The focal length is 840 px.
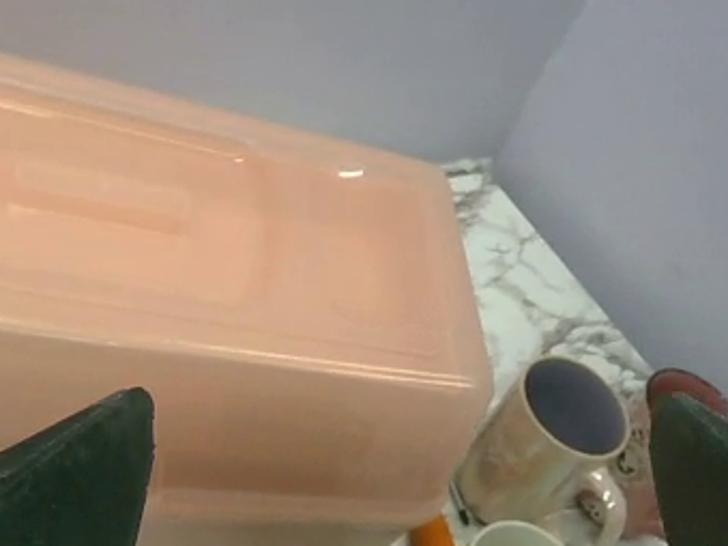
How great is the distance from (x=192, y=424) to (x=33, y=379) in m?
0.07

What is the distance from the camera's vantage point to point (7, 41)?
1.866ft

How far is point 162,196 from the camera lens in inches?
17.03

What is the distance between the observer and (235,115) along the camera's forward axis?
49.5cm

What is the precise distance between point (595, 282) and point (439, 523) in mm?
406

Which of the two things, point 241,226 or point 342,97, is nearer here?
point 241,226

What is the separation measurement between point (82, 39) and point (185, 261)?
26.3 centimetres

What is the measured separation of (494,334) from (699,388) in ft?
0.66

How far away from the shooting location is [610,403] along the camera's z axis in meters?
0.59

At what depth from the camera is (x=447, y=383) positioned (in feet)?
1.37

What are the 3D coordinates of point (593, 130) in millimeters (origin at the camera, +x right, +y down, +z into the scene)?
(240, -149, 867)

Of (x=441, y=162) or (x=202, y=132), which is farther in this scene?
(x=441, y=162)

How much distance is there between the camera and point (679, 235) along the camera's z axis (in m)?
0.80

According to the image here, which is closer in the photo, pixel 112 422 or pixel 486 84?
pixel 112 422

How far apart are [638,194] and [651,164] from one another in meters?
0.03

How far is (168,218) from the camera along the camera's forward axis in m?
0.42

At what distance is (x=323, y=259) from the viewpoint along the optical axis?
439 millimetres

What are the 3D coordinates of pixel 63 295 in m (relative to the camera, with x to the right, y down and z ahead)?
(-0.129, 0.010, 0.374)

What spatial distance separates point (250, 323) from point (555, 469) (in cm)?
26.5

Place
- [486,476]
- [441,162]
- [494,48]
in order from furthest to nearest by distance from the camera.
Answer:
[441,162] > [494,48] > [486,476]

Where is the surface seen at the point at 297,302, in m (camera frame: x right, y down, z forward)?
(-0.032, 0.014, 0.414)

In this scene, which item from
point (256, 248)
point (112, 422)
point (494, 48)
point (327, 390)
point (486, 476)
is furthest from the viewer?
point (494, 48)

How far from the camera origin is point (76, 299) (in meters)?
0.37
